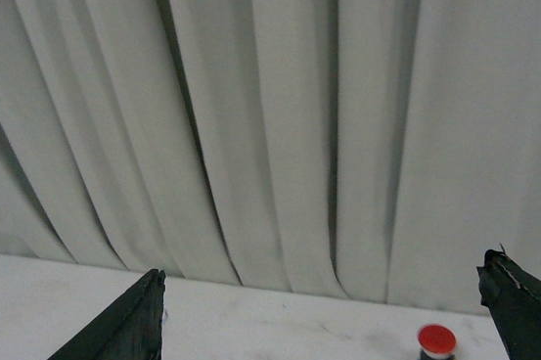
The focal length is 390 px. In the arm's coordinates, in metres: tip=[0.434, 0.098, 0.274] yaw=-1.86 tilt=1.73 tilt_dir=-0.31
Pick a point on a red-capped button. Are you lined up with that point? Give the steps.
Red-capped button: at (436, 339)
Going straight down, the gripper lands: below the image
Error right in the image ≈ 0.134 m
Error up in the image ≈ 0.235 m
Image right, in the arm's axes = (cos(yaw), sin(yaw)) = (cos(-1.86), sin(-1.86)) = (-0.285, -0.958)
Image up, in the arm's axes = (-sin(yaw), cos(yaw)) = (0.958, -0.285)
Move = error right × image right + error up × image up = 0.134 × (-0.285, -0.958) + 0.235 × (0.958, -0.285) = (0.187, -0.195) m
Goal = tip + move = (0.434, 0.098) + (0.187, -0.195) = (0.621, -0.097) m
Distance to move = √(0.187² + (-0.195)²) = 0.270 m
Lined up (within 0.02 m)? 0.270 ≥ 0.02, so no
